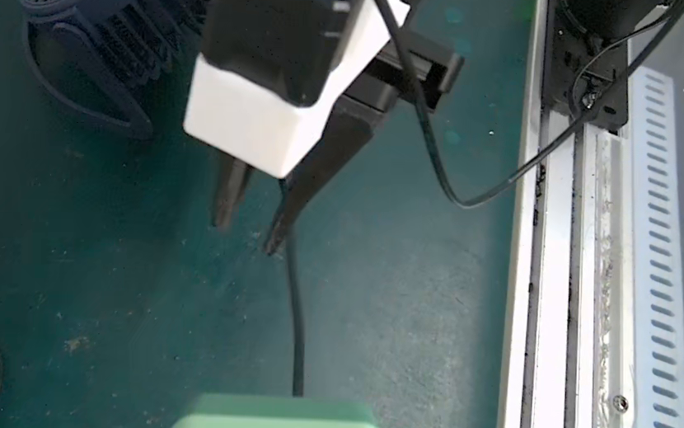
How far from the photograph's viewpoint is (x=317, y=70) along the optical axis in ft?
0.577

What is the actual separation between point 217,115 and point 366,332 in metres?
0.201

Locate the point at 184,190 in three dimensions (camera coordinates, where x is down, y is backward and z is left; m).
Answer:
(-0.014, -0.349, 0.104)

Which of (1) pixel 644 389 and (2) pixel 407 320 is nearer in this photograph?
(2) pixel 407 320

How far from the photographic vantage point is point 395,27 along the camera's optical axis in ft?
0.615

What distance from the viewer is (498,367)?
37.2cm

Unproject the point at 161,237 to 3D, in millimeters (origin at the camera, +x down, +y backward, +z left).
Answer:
(14, -333, 114)

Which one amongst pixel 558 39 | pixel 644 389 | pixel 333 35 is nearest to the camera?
pixel 333 35

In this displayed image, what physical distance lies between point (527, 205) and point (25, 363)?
1.134 feet

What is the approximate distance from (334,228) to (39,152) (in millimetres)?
194

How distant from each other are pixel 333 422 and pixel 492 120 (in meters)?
0.380

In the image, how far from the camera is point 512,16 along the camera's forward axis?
49.4 centimetres

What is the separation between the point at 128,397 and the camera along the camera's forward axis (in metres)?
0.296

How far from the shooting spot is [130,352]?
30.4 cm

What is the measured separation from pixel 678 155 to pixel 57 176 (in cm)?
47.2

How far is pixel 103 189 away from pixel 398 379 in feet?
0.704

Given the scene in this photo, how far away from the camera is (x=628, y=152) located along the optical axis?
1.536ft

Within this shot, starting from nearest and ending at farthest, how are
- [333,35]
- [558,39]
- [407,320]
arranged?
[333,35] → [407,320] → [558,39]

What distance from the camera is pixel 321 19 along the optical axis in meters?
0.168

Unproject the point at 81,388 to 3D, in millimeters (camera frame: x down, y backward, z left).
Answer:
(90, -289, 144)

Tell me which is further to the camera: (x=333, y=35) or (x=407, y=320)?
(x=407, y=320)

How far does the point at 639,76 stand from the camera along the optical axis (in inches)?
19.75
